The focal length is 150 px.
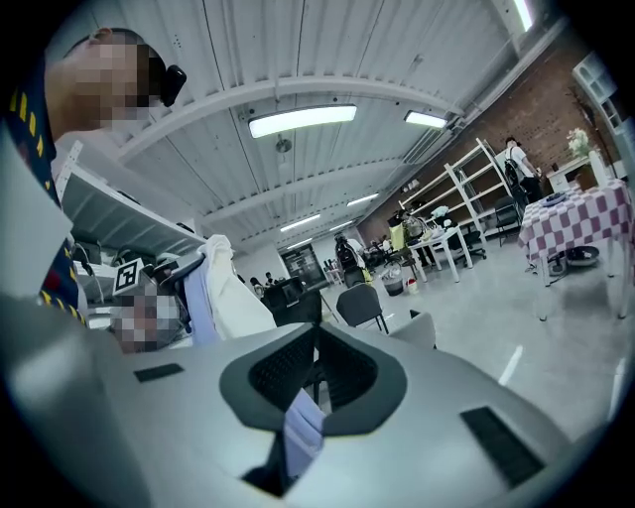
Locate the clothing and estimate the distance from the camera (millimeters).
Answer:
(226, 289), 255 millimeters

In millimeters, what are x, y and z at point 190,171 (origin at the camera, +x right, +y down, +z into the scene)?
(-1706, -1057, 1538)

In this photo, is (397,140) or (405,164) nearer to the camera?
(397,140)

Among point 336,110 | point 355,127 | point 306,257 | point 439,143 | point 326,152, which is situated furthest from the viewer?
point 306,257

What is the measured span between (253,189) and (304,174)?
1051mm

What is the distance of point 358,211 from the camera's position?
16.889 feet

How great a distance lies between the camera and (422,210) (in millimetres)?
4148

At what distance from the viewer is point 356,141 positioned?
2.427m

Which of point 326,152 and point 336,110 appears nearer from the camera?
point 336,110

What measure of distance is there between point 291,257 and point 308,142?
360.5 centimetres

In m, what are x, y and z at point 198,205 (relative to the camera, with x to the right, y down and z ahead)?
(-2.121, -0.776, 2.236)

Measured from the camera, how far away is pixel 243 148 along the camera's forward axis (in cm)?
167.6

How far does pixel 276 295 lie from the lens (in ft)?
3.337

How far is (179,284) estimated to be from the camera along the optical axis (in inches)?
9.00

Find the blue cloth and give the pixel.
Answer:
[303,432]

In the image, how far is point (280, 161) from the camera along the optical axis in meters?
2.238

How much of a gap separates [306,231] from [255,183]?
8.869ft

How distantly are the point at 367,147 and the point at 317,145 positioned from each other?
1.241m

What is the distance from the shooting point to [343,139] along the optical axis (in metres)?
2.278
